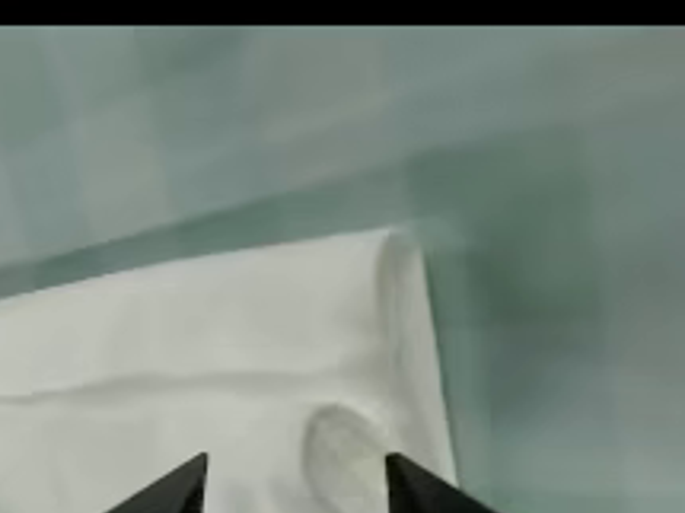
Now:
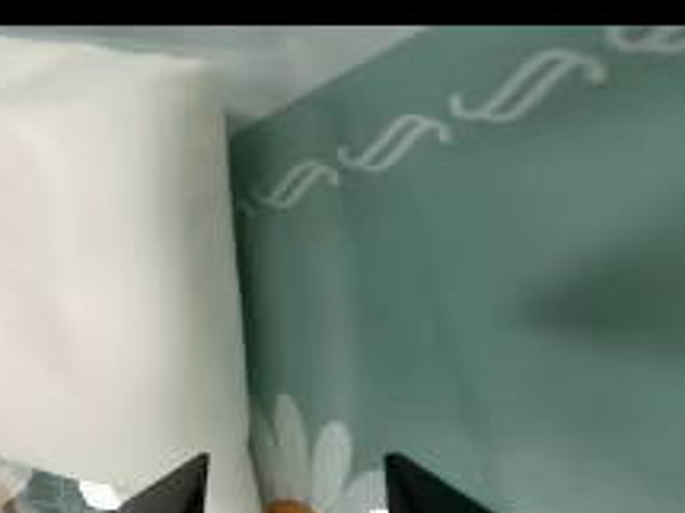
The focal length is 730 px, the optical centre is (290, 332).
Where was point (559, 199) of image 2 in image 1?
out of view
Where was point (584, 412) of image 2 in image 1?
out of view
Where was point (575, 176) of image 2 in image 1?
out of view
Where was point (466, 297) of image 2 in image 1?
out of view
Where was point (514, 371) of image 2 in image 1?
out of view
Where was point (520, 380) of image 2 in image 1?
out of view
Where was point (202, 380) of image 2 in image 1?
out of view
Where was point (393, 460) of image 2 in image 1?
on the gripper
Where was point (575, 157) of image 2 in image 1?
out of view
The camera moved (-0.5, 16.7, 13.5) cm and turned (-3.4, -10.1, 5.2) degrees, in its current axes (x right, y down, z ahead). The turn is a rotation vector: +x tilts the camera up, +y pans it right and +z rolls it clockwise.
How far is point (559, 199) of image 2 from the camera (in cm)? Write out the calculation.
Match in image 1: out of view, so can't triangulate
Estimated depth ~ 14.9 cm
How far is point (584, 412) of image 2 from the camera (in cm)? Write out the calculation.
Match in image 1: out of view, so can't triangulate
Estimated depth ~ 16.0 cm
